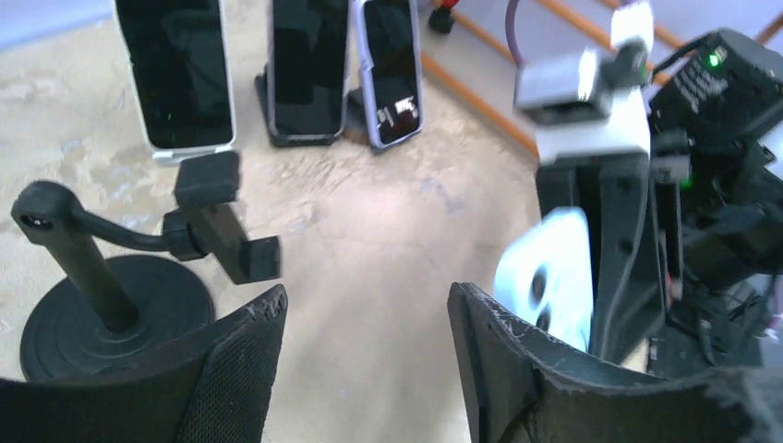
### Which one's closer to the fingers, the phone at <390, 36> or the black holder at <128, 302>?
A) the black holder
B) the phone
A)

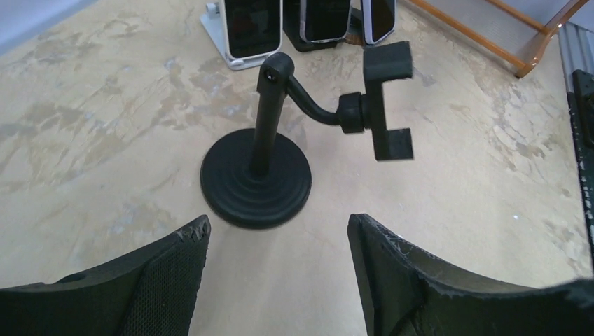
### Which one's closer to the fingers, the white stand at <211, 19> or the phone stand at <254, 171>?
A) the phone stand
B) the white stand
A)

